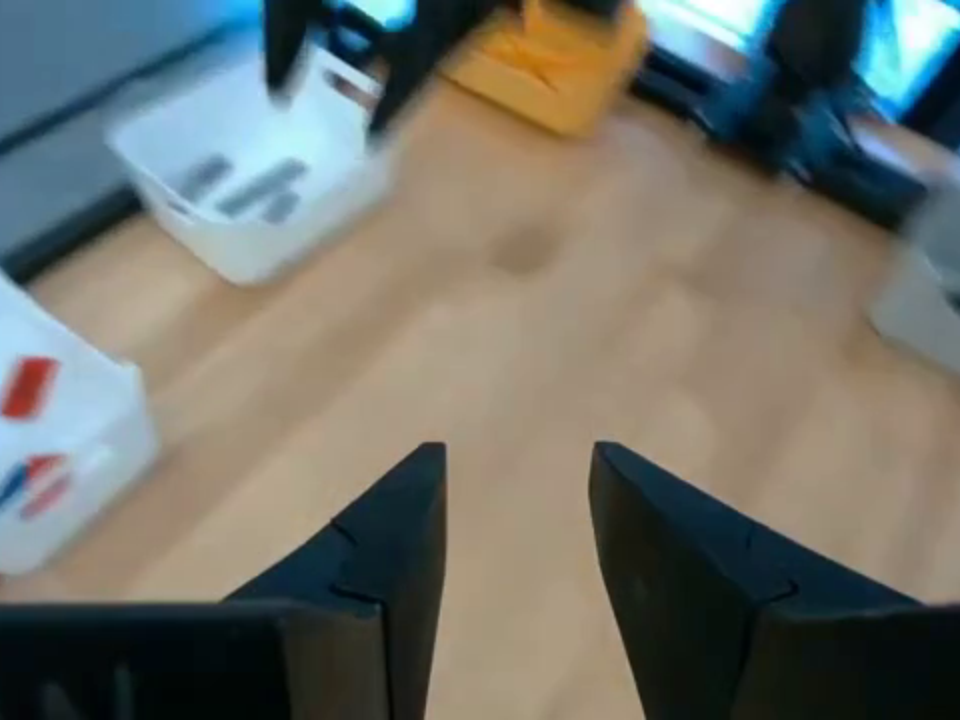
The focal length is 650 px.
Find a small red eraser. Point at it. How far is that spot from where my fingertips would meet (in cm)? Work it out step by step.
Where the fingertips would meet: at (516, 479), depth ≈ 11.0 cm
Small red eraser: at (21, 403), depth ≈ 43.5 cm
Forward = object depth − fingertip depth = 43.5 − 11.0 = 32.5 cm
Right of the fingertips ≈ -30.5 cm
Down from the fingertips ≈ 0.6 cm
Distance = √(forward² + right² + down²) = √(32.5² + (-30.5)² + 0.6²) = 44.6 cm
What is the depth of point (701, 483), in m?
0.467
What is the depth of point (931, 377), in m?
0.543
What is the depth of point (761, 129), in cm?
64.4
